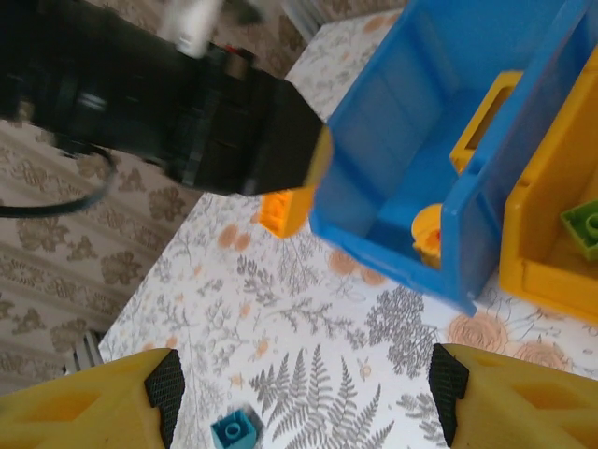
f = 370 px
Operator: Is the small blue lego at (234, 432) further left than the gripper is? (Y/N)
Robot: Y.
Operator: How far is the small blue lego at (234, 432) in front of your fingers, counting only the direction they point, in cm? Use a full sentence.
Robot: Only counting the approach direction, the small blue lego at (234, 432) is forward of the fingertip plane by 15.3 centimetres.
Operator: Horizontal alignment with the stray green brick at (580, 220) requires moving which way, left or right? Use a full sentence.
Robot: With the gripper as reference, the stray green brick at (580, 220) sits to the right.
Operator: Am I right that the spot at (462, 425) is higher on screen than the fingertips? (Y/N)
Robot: N.
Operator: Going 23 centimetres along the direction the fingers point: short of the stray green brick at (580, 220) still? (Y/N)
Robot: N.
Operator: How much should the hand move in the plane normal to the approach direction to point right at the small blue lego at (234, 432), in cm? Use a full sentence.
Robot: The alignment correction needed for the small blue lego at (234, 432) in the tool frame is 6.3 centimetres left and 24.4 centimetres down.
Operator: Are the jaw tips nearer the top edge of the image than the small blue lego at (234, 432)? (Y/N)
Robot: Y.
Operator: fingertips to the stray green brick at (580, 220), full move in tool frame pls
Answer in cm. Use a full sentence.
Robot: Measured from the fingertips in the gripper's own frame, the stray green brick at (580, 220) lies 18.9 centimetres right, 2.9 centimetres down and 15.2 centimetres forward.
